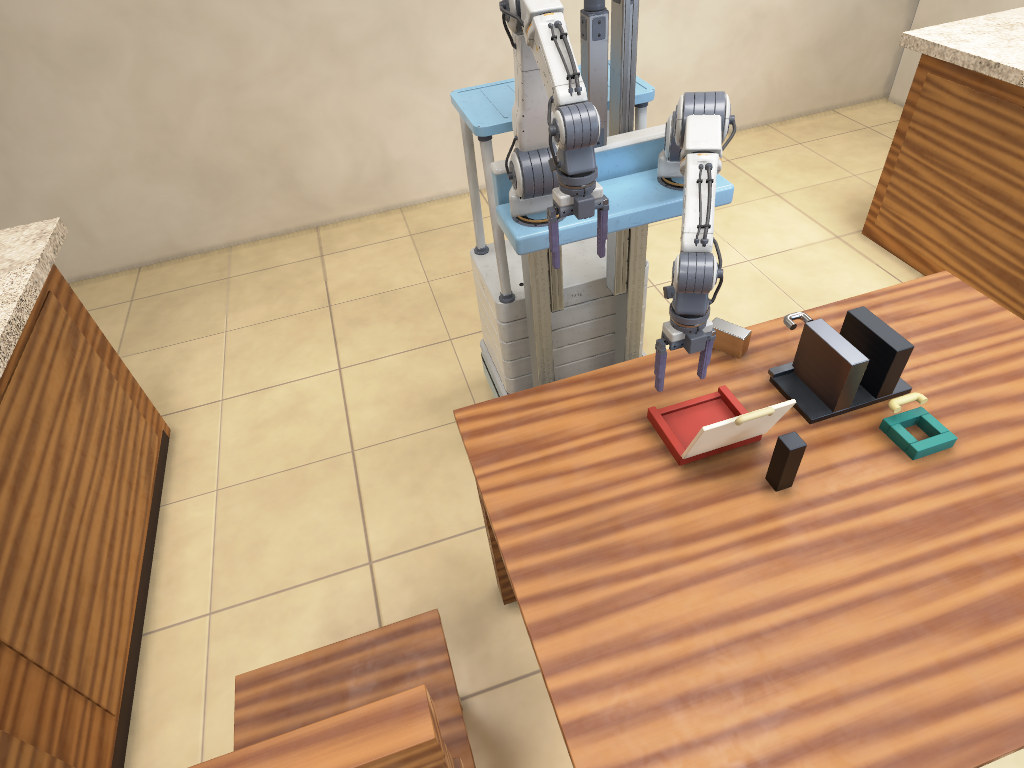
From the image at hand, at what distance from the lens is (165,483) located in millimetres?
2301

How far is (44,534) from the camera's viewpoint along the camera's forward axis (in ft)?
5.055

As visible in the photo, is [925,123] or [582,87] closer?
[582,87]

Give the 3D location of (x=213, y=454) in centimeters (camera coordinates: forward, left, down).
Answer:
(238.7, 115.6, 27.3)

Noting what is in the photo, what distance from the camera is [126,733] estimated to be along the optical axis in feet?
5.433

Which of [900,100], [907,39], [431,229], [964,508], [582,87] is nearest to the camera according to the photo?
[582,87]

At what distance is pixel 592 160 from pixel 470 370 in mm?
1642

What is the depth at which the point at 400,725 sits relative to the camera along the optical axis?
0.676 metres

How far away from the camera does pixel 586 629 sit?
98.3 centimetres

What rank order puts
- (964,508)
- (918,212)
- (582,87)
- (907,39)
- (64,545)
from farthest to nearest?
(918,212)
(907,39)
(64,545)
(964,508)
(582,87)

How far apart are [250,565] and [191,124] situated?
7.623 ft

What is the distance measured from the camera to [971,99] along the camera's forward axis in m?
2.369

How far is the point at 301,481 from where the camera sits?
224.9 cm

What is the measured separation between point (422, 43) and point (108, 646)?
2966mm

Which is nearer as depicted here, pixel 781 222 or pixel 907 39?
pixel 907 39

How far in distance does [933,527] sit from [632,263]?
1.017m

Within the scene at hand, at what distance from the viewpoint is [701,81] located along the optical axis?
3.779m

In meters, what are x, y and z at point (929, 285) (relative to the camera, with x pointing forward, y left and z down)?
(1.531, -1.037, -0.245)

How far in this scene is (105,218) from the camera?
10.733 ft

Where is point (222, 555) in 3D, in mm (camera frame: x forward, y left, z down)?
(2050, 963, 570)

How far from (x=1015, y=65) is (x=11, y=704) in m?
3.431

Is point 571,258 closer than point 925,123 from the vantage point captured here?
Yes

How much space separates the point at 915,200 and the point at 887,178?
0.607 feet
